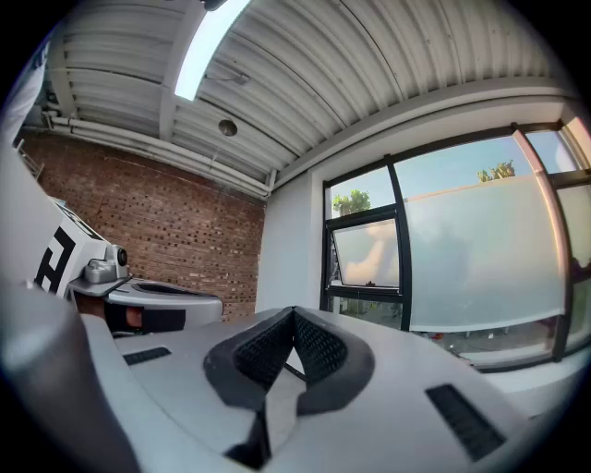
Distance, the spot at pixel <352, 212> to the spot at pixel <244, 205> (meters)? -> Approximately 1.68 m.
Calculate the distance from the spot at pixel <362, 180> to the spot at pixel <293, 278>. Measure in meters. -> They're about 1.49 m apart.
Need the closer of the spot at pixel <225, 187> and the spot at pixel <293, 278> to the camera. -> Going with the spot at pixel <293, 278>.
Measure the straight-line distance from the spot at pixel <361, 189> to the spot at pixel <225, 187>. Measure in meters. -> Best guess: 1.99 m.
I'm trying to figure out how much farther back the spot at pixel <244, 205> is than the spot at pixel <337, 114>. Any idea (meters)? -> Looks like 1.03 m.
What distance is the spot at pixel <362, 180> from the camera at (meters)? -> That's 1.59 m.
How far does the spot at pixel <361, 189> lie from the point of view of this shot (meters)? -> 1.58 m from the camera.
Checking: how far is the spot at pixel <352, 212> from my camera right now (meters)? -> Maybe 1.62 m.
